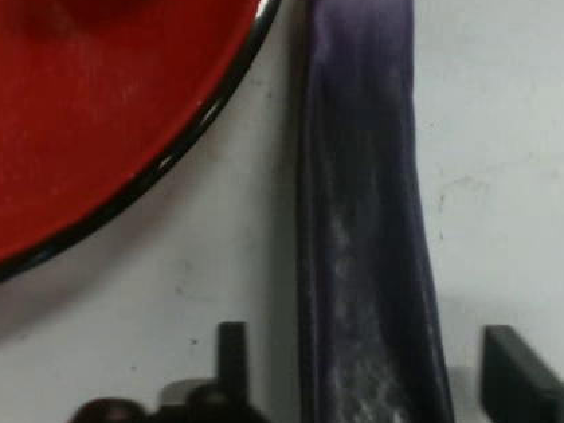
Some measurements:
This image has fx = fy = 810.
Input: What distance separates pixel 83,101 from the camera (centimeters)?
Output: 24.9
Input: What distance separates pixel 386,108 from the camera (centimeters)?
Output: 20.9
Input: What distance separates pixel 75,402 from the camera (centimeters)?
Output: 22.9
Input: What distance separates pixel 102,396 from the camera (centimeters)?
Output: 22.8
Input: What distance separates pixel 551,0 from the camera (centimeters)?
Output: 24.6
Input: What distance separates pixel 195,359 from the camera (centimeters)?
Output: 23.0
